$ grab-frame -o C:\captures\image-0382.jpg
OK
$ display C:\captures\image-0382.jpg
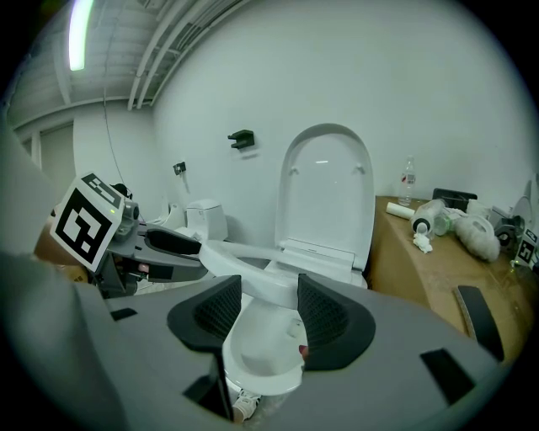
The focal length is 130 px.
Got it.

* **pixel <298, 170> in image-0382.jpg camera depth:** 0.506 meters
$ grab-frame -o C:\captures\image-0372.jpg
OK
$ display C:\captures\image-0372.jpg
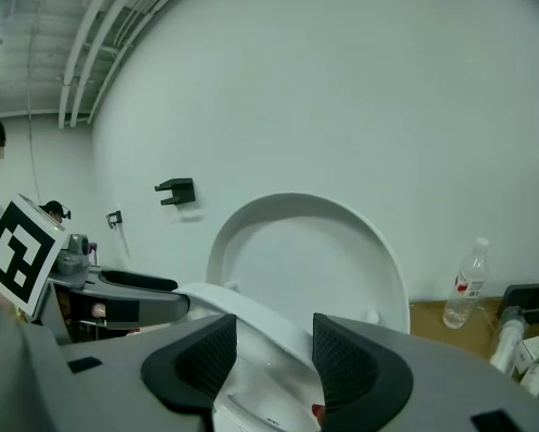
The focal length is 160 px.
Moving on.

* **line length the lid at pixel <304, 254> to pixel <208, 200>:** 0.503 meters
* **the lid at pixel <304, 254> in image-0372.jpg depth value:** 0.231 meters
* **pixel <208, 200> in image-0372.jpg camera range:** 0.624 meters
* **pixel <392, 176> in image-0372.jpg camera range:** 0.338 meters
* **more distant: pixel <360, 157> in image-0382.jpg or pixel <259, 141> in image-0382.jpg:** Pixel <259, 141> in image-0382.jpg
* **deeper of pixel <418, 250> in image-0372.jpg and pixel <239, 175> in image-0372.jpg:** Pixel <239, 175> in image-0372.jpg
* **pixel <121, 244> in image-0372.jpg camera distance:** 1.281 meters
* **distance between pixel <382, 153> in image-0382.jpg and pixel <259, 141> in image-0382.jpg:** 0.731 meters
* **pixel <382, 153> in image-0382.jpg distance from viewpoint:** 0.468 meters
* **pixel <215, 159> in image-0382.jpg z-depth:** 1.061 meters
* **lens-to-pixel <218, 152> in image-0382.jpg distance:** 1.009 meters
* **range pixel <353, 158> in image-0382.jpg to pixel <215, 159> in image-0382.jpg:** 1.093 meters
